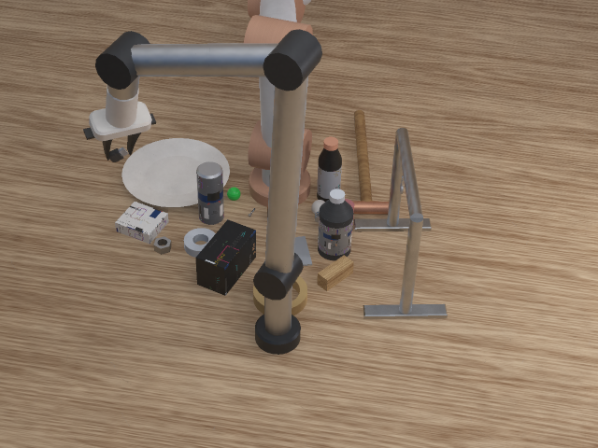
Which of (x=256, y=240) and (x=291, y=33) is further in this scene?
(x=256, y=240)

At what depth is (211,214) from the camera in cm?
231.5

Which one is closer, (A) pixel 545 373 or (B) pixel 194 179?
(A) pixel 545 373

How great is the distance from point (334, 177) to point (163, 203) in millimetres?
364

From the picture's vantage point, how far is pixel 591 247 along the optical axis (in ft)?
7.593

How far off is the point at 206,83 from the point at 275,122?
1.000m

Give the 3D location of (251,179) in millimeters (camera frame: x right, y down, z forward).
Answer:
(-101, -95, 2397)

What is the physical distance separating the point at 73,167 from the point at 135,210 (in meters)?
0.229

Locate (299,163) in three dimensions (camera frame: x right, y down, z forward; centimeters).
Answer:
(0.1, -9.7, 180.0)

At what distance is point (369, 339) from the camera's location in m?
2.118

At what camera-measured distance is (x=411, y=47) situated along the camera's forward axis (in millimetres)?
2843

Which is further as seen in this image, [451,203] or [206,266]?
[451,203]

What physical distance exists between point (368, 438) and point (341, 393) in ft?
0.353

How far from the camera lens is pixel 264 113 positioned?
2245 mm

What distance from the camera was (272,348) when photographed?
207.1 centimetres

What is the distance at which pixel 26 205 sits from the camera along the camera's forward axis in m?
2.373

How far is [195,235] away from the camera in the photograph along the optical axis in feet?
7.512
